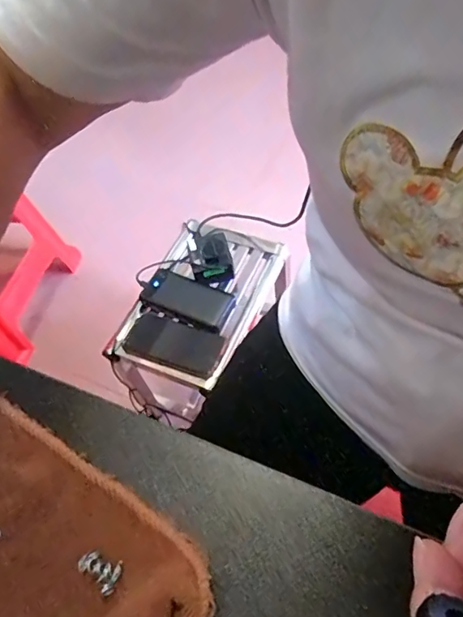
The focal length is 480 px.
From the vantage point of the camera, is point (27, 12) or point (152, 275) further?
point (152, 275)

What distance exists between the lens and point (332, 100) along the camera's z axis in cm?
23.6

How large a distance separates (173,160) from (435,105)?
1.25 meters

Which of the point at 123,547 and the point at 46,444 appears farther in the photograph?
the point at 46,444

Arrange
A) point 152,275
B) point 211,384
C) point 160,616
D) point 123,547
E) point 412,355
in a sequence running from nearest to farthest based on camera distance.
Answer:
point 160,616 → point 123,547 → point 412,355 → point 211,384 → point 152,275

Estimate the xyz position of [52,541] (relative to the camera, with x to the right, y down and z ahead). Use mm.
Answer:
(-82, 107, 223)

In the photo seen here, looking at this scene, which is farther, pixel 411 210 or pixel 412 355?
pixel 412 355

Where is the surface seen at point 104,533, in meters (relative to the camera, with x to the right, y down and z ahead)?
(-0.058, 0.102, 0.220)

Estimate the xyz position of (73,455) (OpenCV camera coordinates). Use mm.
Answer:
(-79, 73, 242)

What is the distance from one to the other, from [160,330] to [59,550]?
0.58 m

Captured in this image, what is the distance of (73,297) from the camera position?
129.6cm

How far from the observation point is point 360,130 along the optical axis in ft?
0.78

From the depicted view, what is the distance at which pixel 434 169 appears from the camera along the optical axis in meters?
0.22

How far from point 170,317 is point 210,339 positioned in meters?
0.08

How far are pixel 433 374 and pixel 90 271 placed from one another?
116.1 cm

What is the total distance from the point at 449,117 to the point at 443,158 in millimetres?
18

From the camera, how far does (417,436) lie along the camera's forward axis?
0.32m

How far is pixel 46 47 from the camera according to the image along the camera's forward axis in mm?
234

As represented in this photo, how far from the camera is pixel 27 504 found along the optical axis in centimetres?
23.2

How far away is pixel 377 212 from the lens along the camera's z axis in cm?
25.3

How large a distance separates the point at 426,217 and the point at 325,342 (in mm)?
161

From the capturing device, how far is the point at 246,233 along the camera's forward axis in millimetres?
889

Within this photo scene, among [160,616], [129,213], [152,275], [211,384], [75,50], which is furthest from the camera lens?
[129,213]
